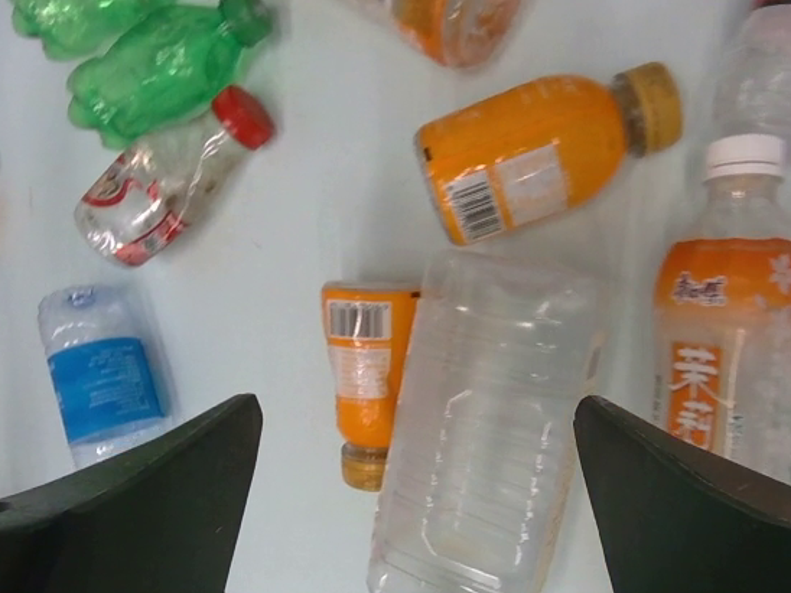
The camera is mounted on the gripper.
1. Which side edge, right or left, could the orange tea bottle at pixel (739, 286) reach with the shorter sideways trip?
right
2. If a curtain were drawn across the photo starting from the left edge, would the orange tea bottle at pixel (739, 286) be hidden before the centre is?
no
